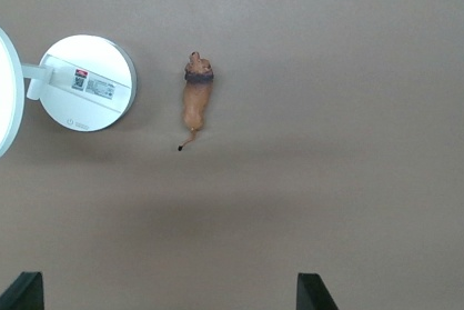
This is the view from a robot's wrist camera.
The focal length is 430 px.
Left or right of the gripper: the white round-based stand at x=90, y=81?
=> Confirmed: left.
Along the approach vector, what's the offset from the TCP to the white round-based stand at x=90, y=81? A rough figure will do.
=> Around 0.37 m forward.
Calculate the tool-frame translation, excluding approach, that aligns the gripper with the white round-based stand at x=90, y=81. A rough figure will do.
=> Move the gripper 0.12 m left and 0.08 m up.
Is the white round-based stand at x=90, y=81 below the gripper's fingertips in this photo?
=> No.
